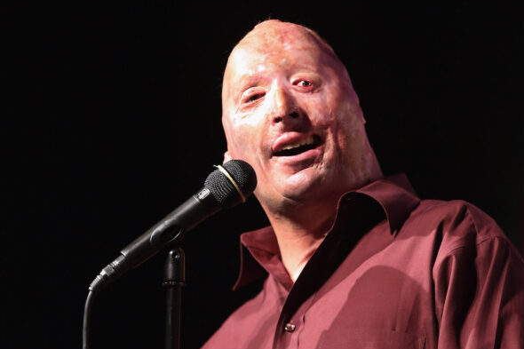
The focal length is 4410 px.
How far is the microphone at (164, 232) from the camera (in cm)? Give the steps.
Opposite edges: (90, 283), (256, 180)
Real size parallel to the image plane ~ 21.0 cm
Size in pixels = sqrt((256 - 90)**2 + (283 - 180)**2) = 195 px
Distance from the camera = focal length * real size / size in pixels = 4410 * 21.0 / 195 = 474.9 cm
